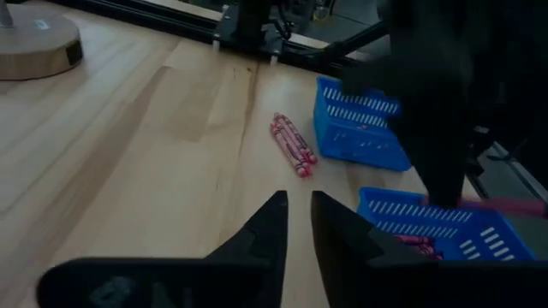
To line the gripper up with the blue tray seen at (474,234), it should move 192 mm to the right and 115 mm down.
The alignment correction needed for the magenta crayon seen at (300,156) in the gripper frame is 18 mm to the right and 58 mm down.
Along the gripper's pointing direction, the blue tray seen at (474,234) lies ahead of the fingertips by 140 mm.
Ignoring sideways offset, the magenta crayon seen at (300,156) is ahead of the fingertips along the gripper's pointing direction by 214 mm.
